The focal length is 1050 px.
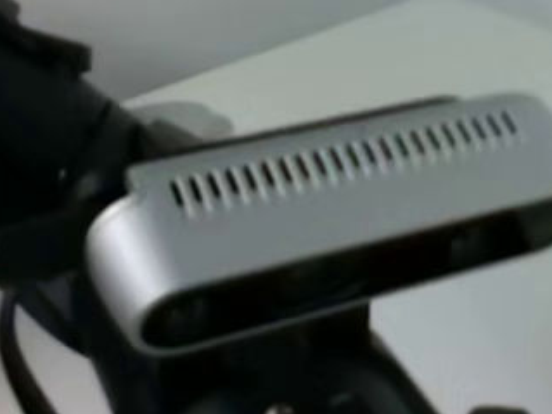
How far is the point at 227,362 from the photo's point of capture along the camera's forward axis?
0.222 meters

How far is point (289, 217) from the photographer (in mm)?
179

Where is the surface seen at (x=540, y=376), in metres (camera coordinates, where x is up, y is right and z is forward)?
(-0.093, 0.145, 0.570)

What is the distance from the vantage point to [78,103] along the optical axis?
0.963 ft

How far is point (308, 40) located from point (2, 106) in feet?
3.142

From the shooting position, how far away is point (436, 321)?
643mm

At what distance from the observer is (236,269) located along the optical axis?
17.4 centimetres

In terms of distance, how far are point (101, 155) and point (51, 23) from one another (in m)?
1.043

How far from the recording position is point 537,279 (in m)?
0.651

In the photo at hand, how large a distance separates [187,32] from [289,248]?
3.896 ft

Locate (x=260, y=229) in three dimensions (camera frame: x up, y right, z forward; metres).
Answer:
(-0.004, -0.003, 0.177)

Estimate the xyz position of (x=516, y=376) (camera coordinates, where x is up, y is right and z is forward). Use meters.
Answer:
(-0.094, 0.133, 0.576)

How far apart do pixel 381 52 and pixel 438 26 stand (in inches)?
2.87

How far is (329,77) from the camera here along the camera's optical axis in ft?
3.586

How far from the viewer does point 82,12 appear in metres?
1.294

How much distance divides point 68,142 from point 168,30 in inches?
41.88

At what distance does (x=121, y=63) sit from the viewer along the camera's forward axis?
4.374 ft

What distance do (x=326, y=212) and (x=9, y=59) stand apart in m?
0.133
